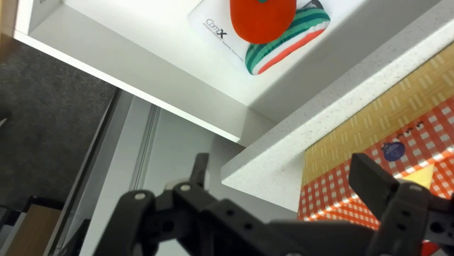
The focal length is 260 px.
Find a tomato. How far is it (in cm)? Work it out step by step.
Location: (263, 20)
Edge pixels: (231, 22), (291, 22)
Size in the image = 291 - 231 = 60 px
Real size: about 7.5 cm
Depth = focal length * real size / size in the image = 260 * 7.5 / 60 = 32.5 cm
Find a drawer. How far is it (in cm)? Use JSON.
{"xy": [152, 67], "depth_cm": 41.3}
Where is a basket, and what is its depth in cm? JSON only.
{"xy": [375, 124], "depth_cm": 26.3}
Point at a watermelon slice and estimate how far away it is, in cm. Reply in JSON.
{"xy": [287, 44], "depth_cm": 36.3}
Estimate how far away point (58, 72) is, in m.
1.392
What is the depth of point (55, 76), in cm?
141.0
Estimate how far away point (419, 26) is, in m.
0.247
